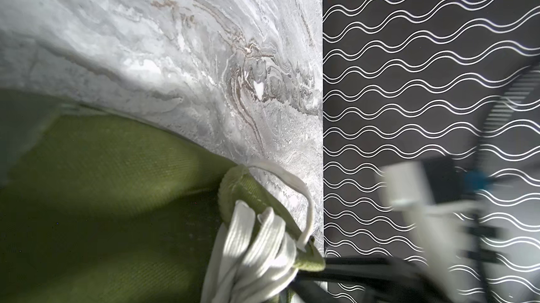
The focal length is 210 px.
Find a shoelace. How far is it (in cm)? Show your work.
Position in the image: (252, 271)
Edge pixels: (209, 262), (283, 289)
Size in the image = sqrt((283 - 209)^2 + (289 - 262)^2) = 79 px
True size ≈ 3.2 cm
Depth = focal length * true size / size in the image = 210 * 3.2 / 79 = 8.5 cm
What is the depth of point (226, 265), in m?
0.086
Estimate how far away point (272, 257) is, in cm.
9.0
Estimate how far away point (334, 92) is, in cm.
51.3
